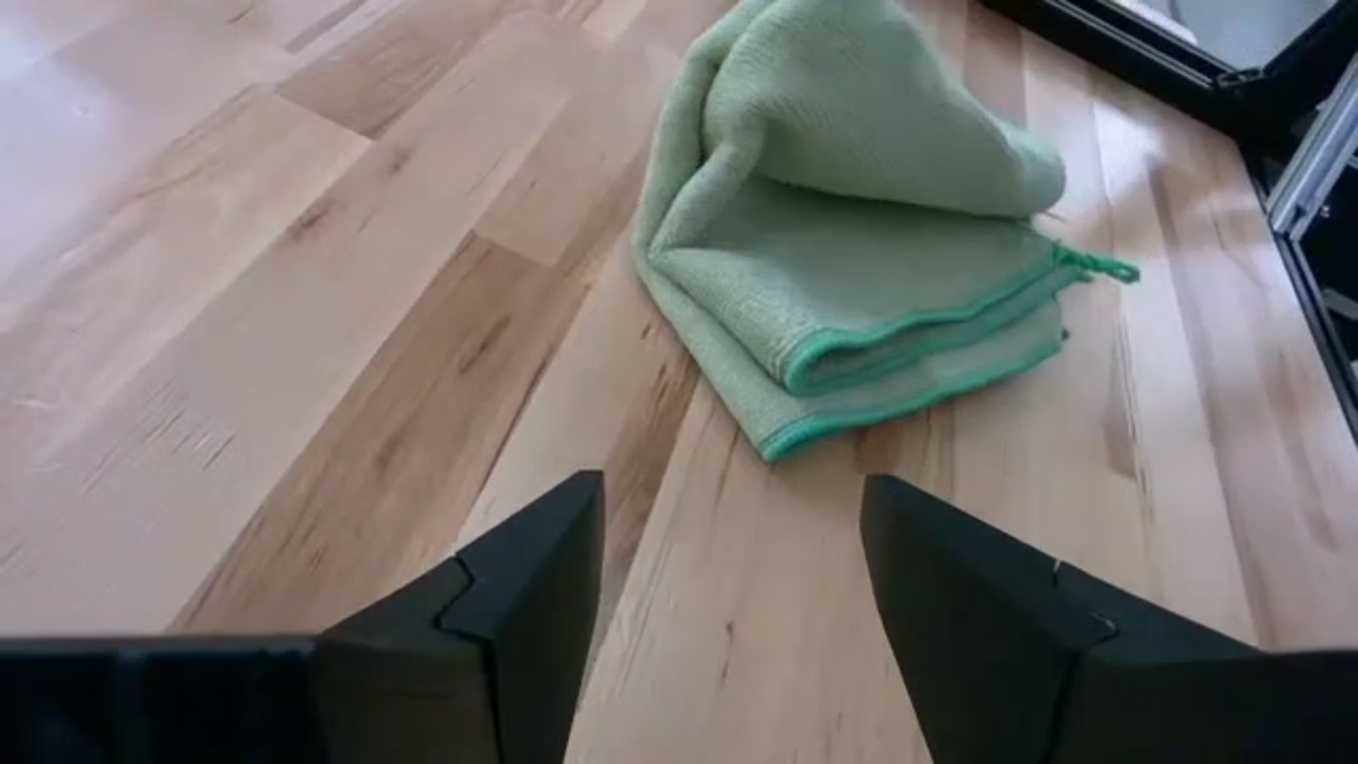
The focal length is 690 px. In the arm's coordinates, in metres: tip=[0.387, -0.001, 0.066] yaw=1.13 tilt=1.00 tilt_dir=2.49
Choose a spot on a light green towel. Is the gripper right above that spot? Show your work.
Light green towel: pixel (856, 279)
Spot straight below the gripper: (620, 647)
Offset right in the picture ~ 0.077 m
Offset up in the picture ~ 0.136 m
Picture right, in the arm's axes = (cos(yaw), sin(yaw)) = (cos(1.13), sin(1.13)) = (0.427, 0.904)
Picture up, in the arm's axes = (-sin(yaw), cos(yaw)) = (-0.904, 0.427)
Move = offset right * picture right + offset up * picture up = 0.077 * (0.427, 0.904) + 0.136 * (-0.904, 0.427) = (-0.090, 0.128) m
Goal = tip + move = (0.387, -0.001) + (-0.090, 0.128) = (0.297, 0.127) m
Distance to move = sqrt((-0.090)**2 + 0.128**2) = 0.156 m
Lined up (within 0.02 m)? 0.156 >= 0.02, so no
